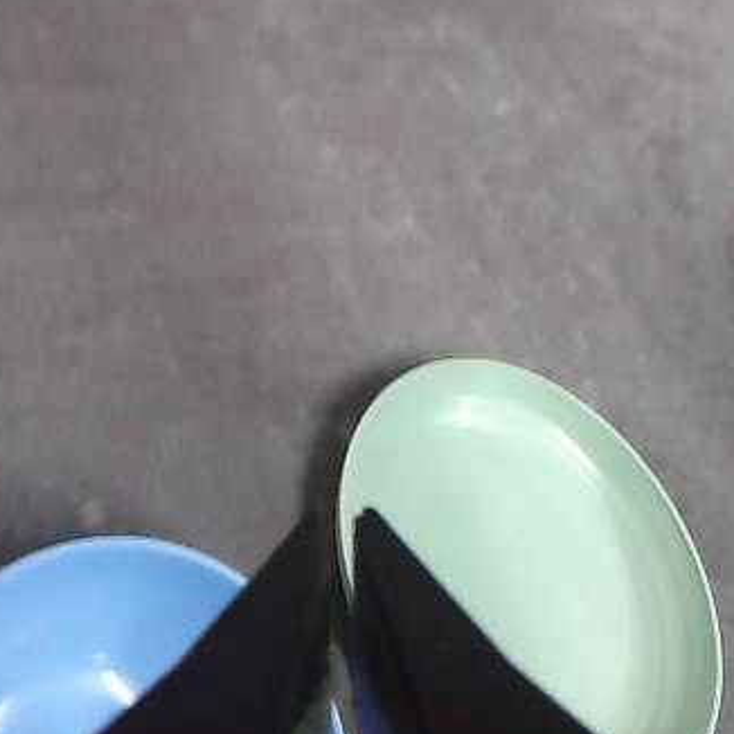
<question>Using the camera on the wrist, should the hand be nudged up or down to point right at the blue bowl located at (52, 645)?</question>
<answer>down</answer>
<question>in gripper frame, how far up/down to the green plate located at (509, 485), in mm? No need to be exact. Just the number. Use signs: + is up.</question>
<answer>-184</answer>
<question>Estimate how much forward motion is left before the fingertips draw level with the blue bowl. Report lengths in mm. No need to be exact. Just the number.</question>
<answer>162</answer>
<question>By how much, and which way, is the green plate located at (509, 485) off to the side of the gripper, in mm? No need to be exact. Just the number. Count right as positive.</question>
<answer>78</answer>
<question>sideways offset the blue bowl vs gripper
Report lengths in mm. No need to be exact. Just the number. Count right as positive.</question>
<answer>-93</answer>
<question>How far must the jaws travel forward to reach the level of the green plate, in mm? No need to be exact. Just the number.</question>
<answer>320</answer>
